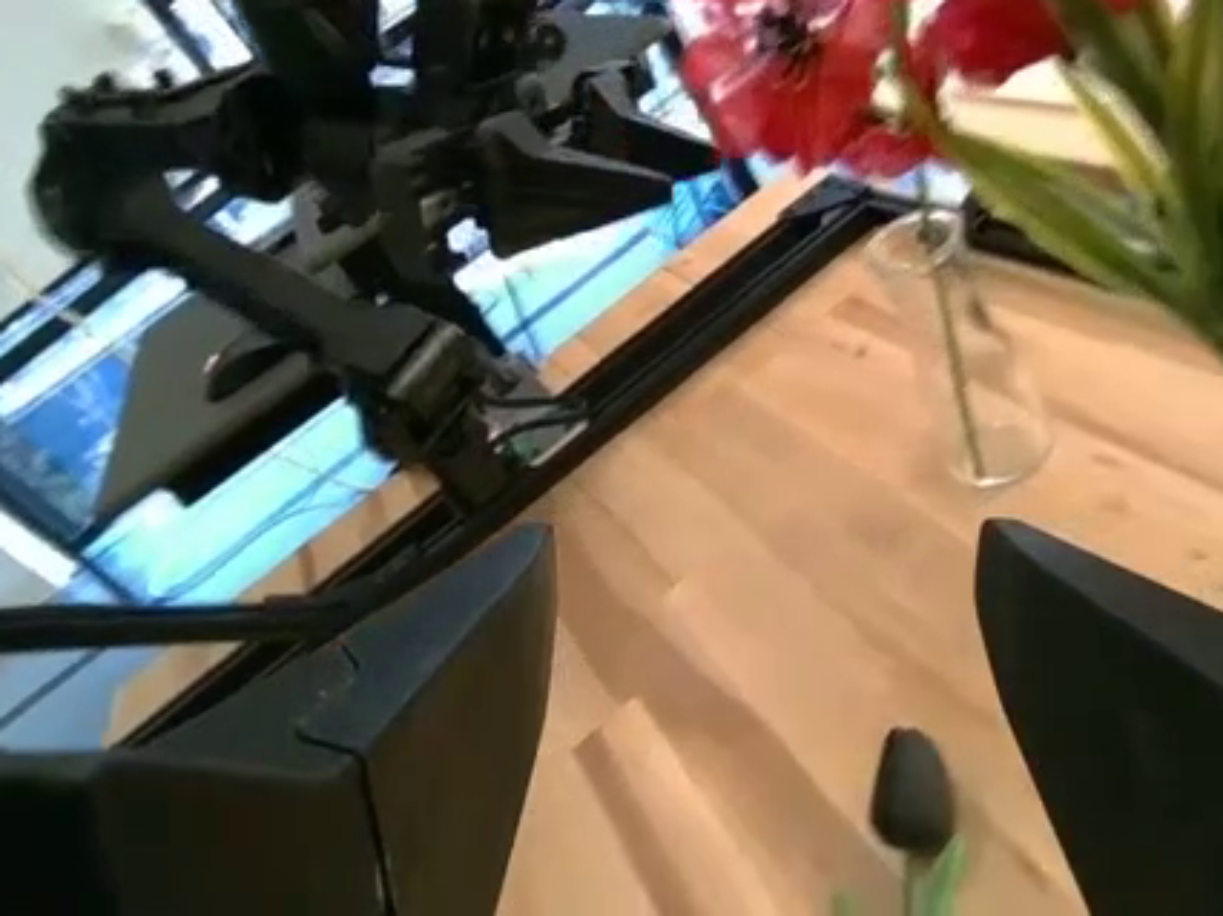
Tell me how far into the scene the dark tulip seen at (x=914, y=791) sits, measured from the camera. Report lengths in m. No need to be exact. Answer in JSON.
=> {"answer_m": 0.36}
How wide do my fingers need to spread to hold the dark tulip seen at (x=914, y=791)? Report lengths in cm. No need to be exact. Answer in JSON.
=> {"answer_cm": 3}
